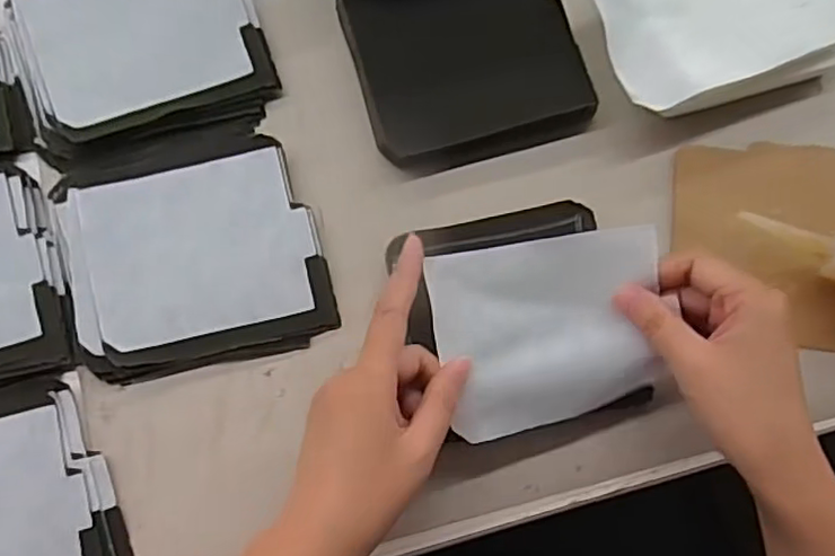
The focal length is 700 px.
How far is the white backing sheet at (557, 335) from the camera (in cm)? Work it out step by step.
Edges: (431, 318), (657, 282)
Actual size ≈ 12.5 cm
Size in the image = √((657 - 431)² + (318 - 282)²) = 229 px
Depth = focal length × actual size / size in the image = 700 × 12.5 / 229 = 38.2 cm
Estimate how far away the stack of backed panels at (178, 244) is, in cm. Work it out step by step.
Edges: (68, 281), (316, 230)
Actual size ≈ 15.5 cm
Size in the image = √((316 - 68)² + (281 - 230)²) = 253 px
Depth = focal length × actual size / size in the image = 700 × 15.5 / 253 = 42.9 cm
